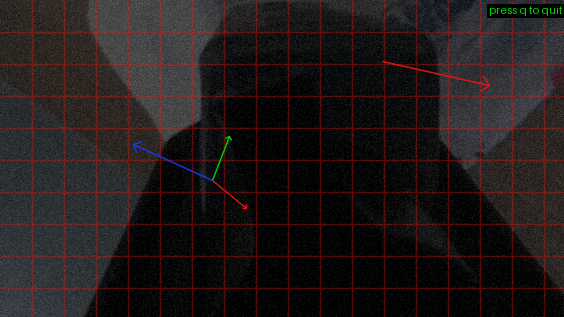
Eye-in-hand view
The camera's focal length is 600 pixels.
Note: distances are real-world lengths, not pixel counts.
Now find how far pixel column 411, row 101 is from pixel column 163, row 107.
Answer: 0.170 m
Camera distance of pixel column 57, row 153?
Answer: 1.419 m
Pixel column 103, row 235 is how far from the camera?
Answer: 1.375 m
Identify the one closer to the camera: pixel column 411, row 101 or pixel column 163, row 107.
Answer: pixel column 411, row 101
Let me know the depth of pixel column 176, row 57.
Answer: 0.230 m
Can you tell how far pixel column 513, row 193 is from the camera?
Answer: 0.257 m
